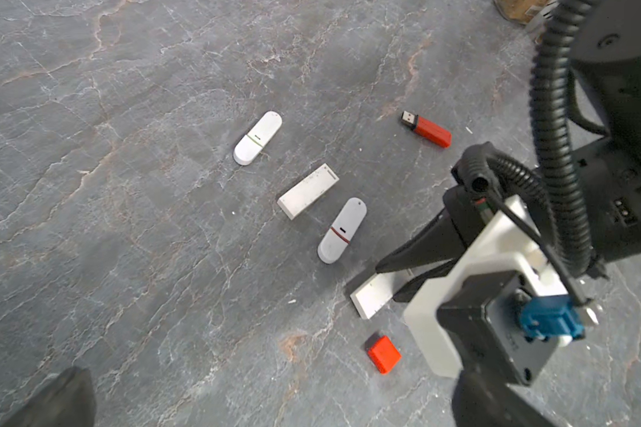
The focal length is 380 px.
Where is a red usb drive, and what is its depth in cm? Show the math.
Location: (428, 129)
Edges: (401, 115), (450, 142)
Span in pixels = √((450 − 401)² + (142 − 115)²) = 56 px
Actual span ≈ 5.4 cm
Depth = focal length × actual span ÷ span in pixels = 380 × 5.4 ÷ 56 = 36.6 cm
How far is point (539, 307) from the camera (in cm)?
14.3
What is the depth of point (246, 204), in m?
0.291
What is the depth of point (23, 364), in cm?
20.5
